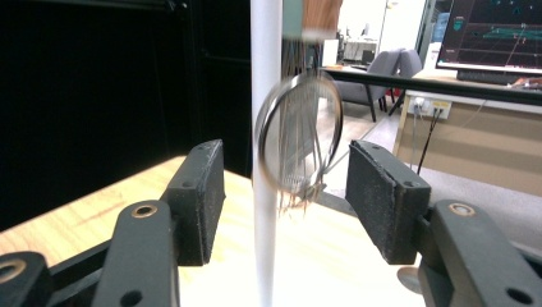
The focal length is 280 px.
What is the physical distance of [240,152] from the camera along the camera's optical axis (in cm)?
153.7

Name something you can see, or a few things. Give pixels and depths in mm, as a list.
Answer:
- pole (266, 211): 218 mm

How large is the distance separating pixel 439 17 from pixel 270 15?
14.795ft

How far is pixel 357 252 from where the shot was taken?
0.41m

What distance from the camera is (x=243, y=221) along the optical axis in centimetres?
46.5

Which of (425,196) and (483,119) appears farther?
(483,119)

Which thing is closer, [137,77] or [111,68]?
[111,68]

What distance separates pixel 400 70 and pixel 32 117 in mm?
3386

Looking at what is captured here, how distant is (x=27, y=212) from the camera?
99.9 cm

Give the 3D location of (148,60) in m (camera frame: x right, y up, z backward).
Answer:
(-0.535, 0.408, -1.221)

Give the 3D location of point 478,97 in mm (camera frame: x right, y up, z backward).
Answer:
(665, 177, -879)

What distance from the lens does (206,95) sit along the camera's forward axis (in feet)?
4.75

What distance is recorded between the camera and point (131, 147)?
1.26 metres

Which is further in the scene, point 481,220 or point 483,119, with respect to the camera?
point 483,119

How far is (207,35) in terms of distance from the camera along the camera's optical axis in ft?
4.36

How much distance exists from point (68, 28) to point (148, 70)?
12.99 inches

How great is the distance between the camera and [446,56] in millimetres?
1445

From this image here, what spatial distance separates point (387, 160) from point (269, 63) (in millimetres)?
108
